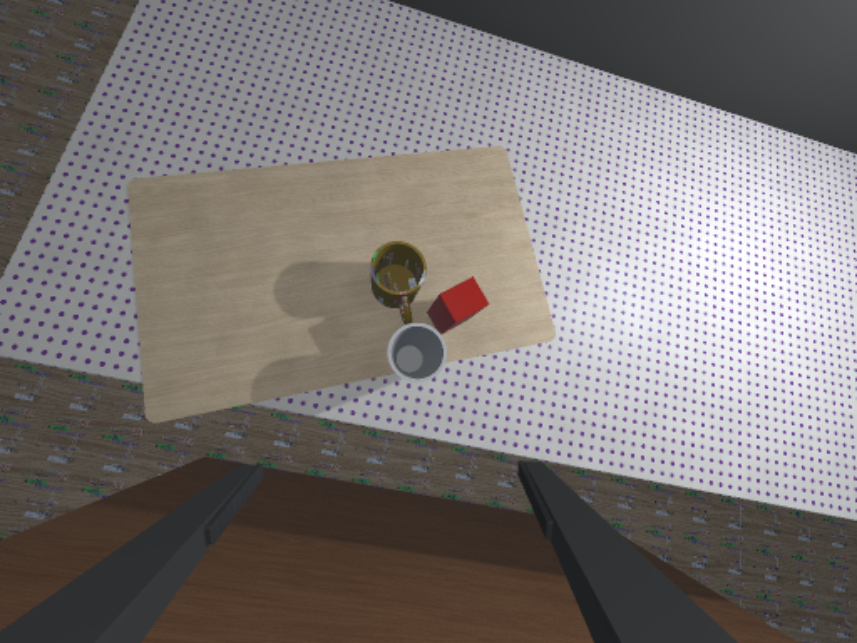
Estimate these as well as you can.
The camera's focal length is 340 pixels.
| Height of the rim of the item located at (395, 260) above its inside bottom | 8.2cm |
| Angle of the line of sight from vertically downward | 14° |
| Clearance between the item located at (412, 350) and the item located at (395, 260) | 1.3cm |
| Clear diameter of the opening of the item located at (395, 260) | 6.9cm |
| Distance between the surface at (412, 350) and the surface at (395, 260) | 14.4cm |
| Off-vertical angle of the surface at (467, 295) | 90° |
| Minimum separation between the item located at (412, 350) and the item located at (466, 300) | 2.4cm |
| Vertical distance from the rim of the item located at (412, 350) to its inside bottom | 10.5cm |
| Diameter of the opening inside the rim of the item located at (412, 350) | 6.6cm |
